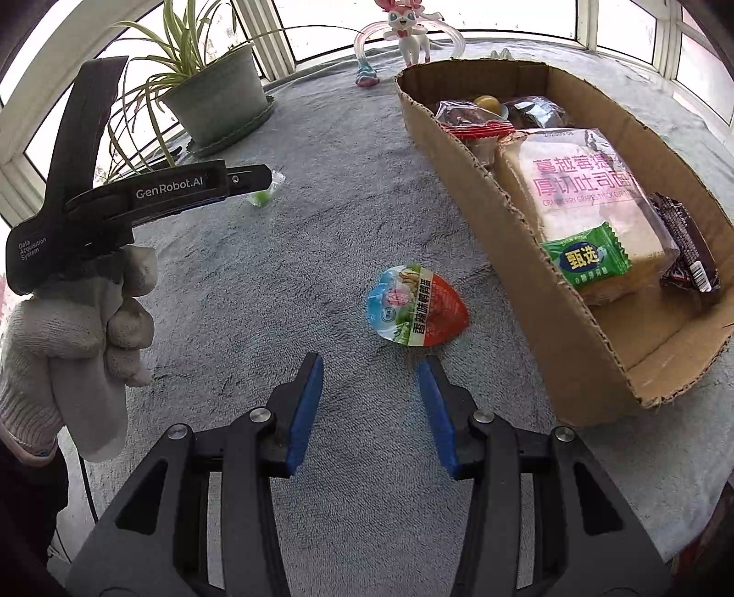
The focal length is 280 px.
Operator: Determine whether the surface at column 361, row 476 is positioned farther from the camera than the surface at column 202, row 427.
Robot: No
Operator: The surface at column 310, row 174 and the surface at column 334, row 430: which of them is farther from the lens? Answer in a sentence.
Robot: The surface at column 310, row 174 sits farther back.
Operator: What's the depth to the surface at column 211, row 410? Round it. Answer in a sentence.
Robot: I'd say 14 cm.
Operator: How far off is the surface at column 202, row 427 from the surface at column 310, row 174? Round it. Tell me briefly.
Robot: Estimated: 21 cm.
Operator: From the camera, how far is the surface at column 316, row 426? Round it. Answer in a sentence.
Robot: The surface at column 316, row 426 sits about 12 cm away.
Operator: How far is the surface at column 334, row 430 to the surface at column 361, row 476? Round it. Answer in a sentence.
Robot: That's roughly 3 cm.
